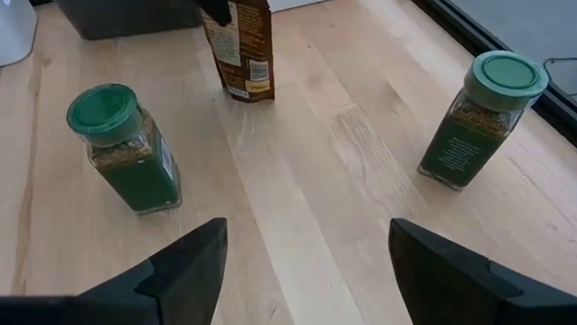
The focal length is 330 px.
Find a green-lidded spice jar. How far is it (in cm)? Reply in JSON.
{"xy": [505, 80], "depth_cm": 20.3}
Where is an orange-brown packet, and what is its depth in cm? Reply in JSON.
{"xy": [240, 41], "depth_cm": 29.6}
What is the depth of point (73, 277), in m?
0.256
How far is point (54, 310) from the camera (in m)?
0.036
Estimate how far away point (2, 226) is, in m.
0.285
